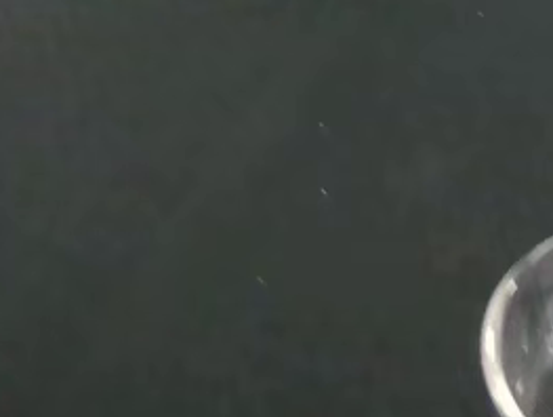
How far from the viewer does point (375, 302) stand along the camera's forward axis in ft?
1.219

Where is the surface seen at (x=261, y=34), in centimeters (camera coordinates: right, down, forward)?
(-0.5, -6.2, 46.9)

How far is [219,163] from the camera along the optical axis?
42.3 centimetres

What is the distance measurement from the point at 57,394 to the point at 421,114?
5.91 inches

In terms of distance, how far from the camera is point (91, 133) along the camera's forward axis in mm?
442

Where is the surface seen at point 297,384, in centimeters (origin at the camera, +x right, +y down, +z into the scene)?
(0.6, 4.9, 35.5)

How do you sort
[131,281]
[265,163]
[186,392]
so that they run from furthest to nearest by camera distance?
[265,163] > [131,281] > [186,392]

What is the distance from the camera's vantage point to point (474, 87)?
433 mm

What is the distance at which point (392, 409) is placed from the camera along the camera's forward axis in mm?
344

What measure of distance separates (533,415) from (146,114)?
0.218 metres

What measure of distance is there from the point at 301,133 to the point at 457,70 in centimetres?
6.0

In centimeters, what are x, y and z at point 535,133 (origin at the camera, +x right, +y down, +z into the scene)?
(8.4, -2.5, 41.3)

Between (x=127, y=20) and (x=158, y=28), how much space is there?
0.046ft

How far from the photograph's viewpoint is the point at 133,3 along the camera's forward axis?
1.616 feet

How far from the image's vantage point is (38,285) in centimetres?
39.6

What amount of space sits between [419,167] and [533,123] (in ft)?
0.137

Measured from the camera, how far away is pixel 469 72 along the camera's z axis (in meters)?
0.438

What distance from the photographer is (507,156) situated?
40.7cm

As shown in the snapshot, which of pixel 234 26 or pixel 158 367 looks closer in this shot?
pixel 158 367

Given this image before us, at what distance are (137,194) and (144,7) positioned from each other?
10.0 cm

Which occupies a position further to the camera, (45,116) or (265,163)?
(45,116)

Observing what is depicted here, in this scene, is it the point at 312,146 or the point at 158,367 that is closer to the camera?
the point at 158,367

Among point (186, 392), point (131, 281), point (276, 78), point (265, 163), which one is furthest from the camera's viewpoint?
point (276, 78)
